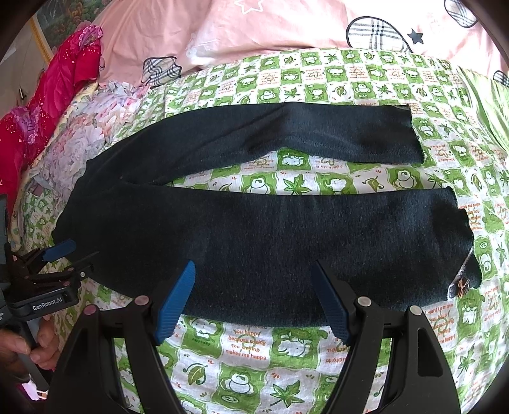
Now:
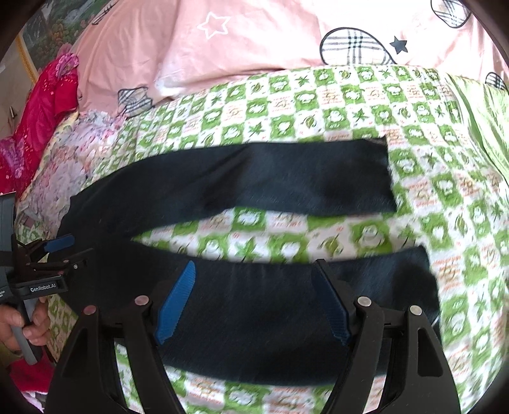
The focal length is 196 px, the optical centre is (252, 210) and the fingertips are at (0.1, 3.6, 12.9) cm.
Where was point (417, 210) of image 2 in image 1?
[439, 164]
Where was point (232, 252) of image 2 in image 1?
[280, 187]
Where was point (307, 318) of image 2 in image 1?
[363, 245]
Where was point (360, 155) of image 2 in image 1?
[387, 118]
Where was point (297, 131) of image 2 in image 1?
[330, 97]
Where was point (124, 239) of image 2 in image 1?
[152, 185]
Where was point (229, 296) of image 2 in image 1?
[279, 228]
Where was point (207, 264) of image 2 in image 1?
[254, 199]
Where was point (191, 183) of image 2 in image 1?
[230, 133]
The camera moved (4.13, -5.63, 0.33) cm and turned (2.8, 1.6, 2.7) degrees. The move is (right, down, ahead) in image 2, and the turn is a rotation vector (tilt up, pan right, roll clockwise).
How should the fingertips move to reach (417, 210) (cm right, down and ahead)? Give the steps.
Same point in image 1: (439, 164)
Lens distortion: too large to triangulate
Depth by eye ≈ 14.9 cm
Right of the camera ≈ 17.0 cm
Down from the camera ≈ 0.0 cm
From the fingertips = (right, down, depth) - fingertips = (17.0, 0.0, 14.9) - (0.1, 3.6, 12.9) = (16.9, -3.6, 2.0) cm
Between the fingers? no
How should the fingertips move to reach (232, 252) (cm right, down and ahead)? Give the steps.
Same point in image 1: (280, 187)
Lens distortion: small
Corrected for the turn = (280, 187) rotated by (-2.8, -1.6, -2.7) degrees = (273, 196)
Shift in y = 196 - 252 = -56 px
Pixels from centre = 196 - 210 = -14 px
Depth = (focal length * move down - pixels from centre * move ahead) / shift = (196 * (-5.63) - (-14) * 0.33) / (-56) = (-1103.48 - (-4.62)) / (-56) = -1098.86 / (-56) = 19.6 cm
Right of the camera = (x - centre x) * depth / focal length = (232 - 252) * 19.6 / 196 = -2.0 cm
Down from the camera = (y - centre y) * depth / focal length = (252 - 210) * 19.6 / 196 = 4.2 cm
From the fingertips = (right, down, depth) - fingertips = (-2.0, 4.2, 19.6) - (0.1, 3.6, 12.9) = (-2.1, 0.6, 6.7) cm
Between the fingers? no
